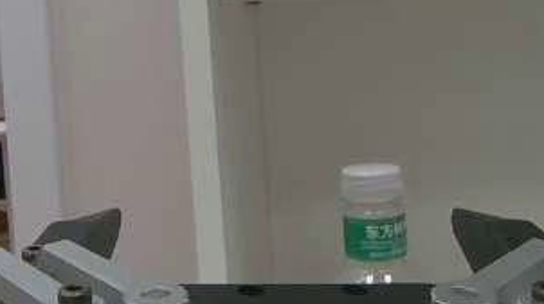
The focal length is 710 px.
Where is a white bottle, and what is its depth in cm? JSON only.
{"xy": [375, 231], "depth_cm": 44.9}
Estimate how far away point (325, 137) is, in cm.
67.0
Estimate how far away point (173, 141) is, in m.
0.70
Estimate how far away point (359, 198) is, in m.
0.45
